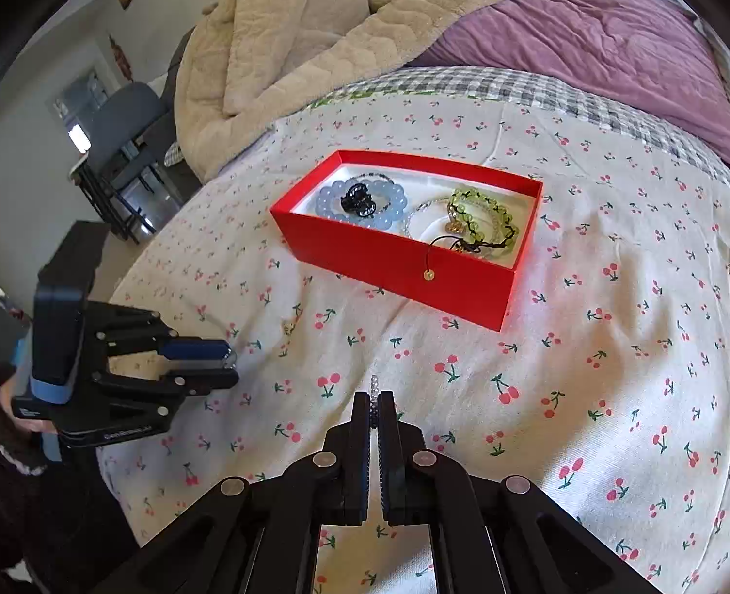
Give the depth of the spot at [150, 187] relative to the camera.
210.2 centimeters
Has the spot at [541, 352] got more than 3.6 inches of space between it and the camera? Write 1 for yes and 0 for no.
1
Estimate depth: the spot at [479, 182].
19.6 centimeters
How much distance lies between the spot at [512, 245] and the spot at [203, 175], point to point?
72.4 centimeters
